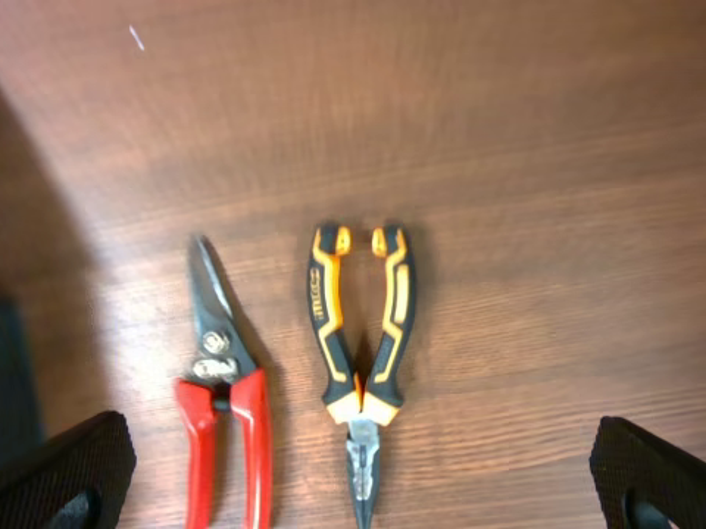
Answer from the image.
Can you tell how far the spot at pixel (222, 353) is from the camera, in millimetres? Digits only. 257
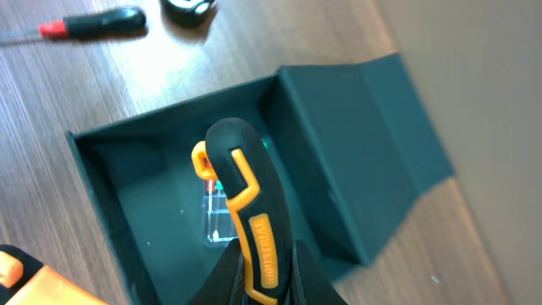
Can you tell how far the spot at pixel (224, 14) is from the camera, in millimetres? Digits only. 337
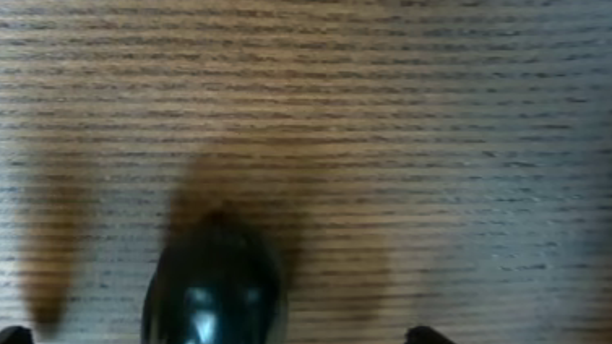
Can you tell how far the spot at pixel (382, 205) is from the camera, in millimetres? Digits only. 93
